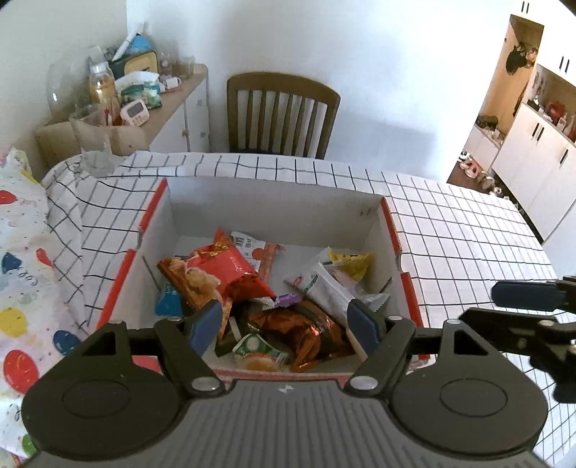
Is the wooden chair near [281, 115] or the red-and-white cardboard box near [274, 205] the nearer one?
The red-and-white cardboard box.
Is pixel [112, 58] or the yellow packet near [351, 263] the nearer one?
The yellow packet near [351, 263].
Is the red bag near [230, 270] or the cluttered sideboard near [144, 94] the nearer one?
The red bag.
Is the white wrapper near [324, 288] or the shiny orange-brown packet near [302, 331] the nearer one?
The shiny orange-brown packet.
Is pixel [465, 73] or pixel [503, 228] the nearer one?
Pixel [503, 228].
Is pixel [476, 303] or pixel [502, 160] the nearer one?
Pixel [476, 303].
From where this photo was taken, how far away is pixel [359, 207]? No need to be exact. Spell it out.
Thirteen inches.
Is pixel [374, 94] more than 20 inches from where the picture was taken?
Yep.
